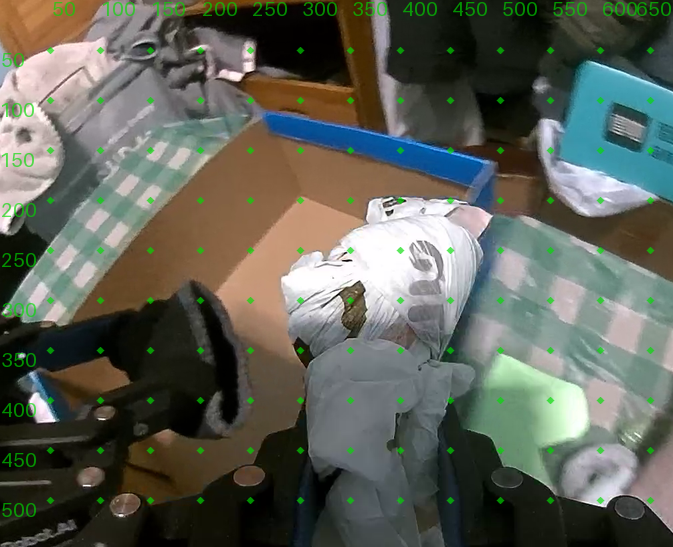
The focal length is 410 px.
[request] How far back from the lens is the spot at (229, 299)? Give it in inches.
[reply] 15.3 inches.
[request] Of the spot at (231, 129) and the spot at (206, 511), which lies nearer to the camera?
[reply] The spot at (206, 511).
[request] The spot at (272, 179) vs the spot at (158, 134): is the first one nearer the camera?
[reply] Yes.
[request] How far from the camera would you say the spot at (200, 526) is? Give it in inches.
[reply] 2.4 inches.
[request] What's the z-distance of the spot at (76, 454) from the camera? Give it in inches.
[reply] 3.7 inches.
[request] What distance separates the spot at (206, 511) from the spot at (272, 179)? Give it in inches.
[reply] 14.5 inches.
